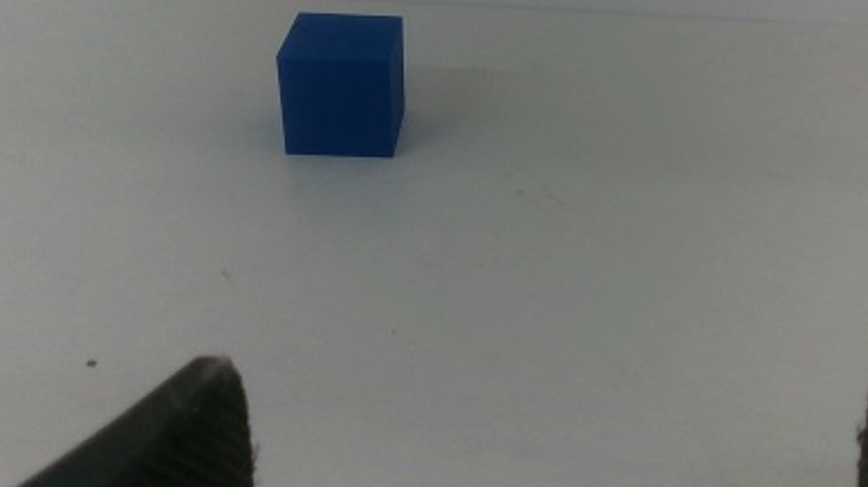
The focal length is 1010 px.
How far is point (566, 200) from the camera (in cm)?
44.7
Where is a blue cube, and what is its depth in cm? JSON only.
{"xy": [339, 54], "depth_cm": 44.8}
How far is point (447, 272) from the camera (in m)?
0.40
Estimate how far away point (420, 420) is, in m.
0.33
